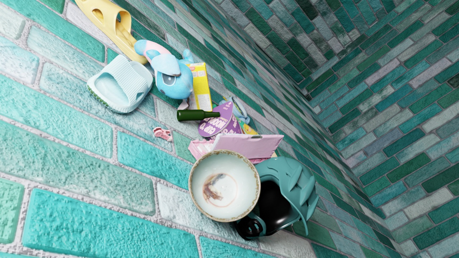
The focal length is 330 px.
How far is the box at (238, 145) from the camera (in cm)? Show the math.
Endpoints: (188, 146), (276, 148)
Physical size ≈ 23.7 cm
Apparent size = √((276 - 188)² + (148 - 146)²) = 88 px
Depth = focal length × physical size / apparent size = 330 × 23.7 / 88 = 88.9 cm
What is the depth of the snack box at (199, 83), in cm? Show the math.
Endpoints: (198, 62), (200, 109)
Physical size ≈ 13.8 cm
Apparent size = √((200 - 198)² + (109 - 62)²) = 47 px
Depth = focal length × physical size / apparent size = 330 × 13.8 / 47 = 96.9 cm
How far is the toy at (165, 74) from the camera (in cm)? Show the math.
Endpoints: (145, 39), (186, 109)
Physical size ≈ 21.7 cm
Apparent size = √((186 - 145)² + (109 - 39)²) = 81 px
Depth = focal length × physical size / apparent size = 330 × 21.7 / 81 = 88.4 cm
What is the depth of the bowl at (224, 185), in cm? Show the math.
Endpoints: (224, 149), (224, 222)
Physical size ≈ 16.6 cm
Apparent size = 222 - 149 = 73 px
Depth = focal length × physical size / apparent size = 330 × 16.6 / 73 = 75.0 cm
